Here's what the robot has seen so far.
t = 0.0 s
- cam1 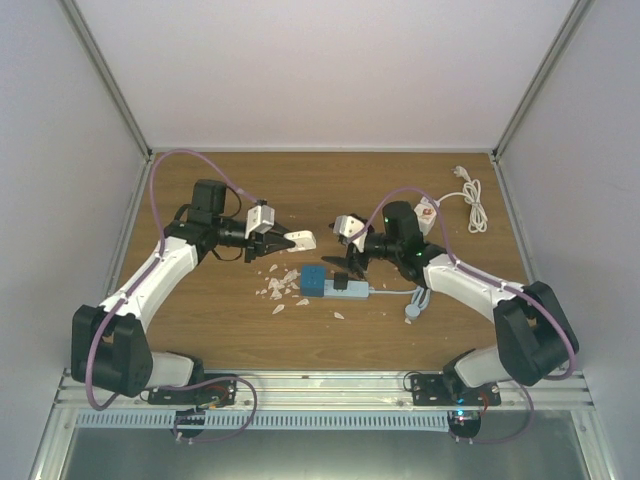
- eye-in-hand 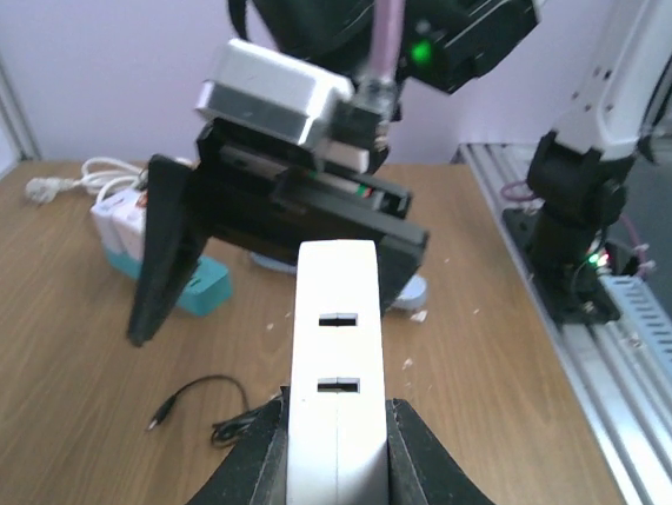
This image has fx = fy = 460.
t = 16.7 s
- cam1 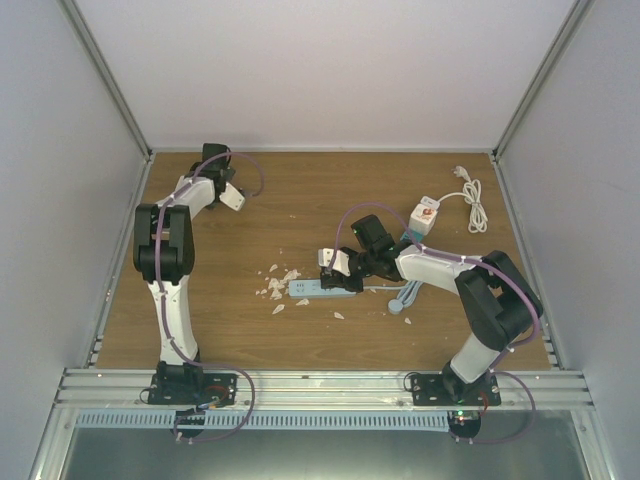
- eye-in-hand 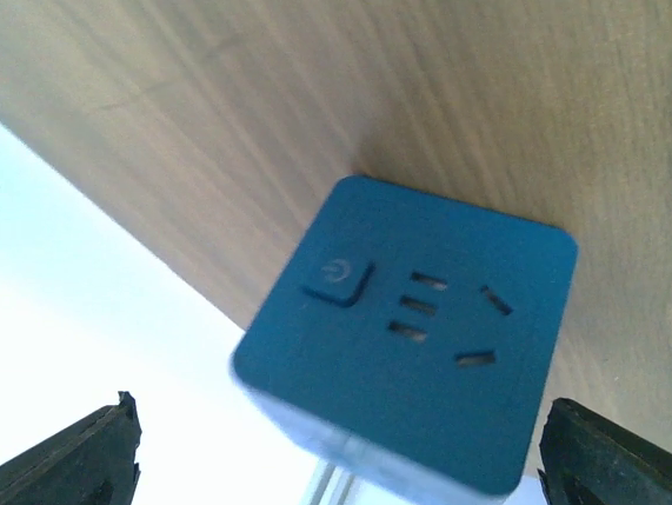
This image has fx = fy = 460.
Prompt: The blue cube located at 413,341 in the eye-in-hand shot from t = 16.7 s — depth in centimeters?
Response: 9.0 centimetres

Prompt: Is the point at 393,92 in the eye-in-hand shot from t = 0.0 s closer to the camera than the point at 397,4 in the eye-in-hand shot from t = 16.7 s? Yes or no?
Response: No

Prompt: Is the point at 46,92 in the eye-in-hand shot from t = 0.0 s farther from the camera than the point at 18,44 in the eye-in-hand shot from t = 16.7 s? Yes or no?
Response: Yes

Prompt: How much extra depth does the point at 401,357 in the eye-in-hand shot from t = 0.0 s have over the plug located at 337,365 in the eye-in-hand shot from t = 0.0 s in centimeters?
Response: 34.1 centimetres

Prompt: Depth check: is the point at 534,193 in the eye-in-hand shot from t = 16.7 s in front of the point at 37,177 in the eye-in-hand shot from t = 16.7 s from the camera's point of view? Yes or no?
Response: Yes

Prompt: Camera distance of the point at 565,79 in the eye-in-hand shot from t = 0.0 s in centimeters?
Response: 71.8 centimetres

